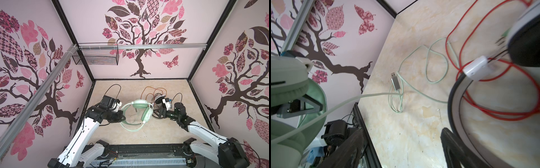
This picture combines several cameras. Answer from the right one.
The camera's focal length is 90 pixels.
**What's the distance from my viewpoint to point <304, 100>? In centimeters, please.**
It's 22.3 centimeters away.

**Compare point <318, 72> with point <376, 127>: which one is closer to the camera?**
It looks like point <376, 127> is nearer.

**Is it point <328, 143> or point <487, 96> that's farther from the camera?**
Point <328, 143> lies farther out.

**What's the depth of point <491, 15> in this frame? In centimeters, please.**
Roughly 21.4 centimeters from the viewpoint.

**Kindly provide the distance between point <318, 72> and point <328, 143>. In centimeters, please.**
Close to 42.1 centimeters.

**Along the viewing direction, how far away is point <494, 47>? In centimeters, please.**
Estimated at 18.8 centimeters.

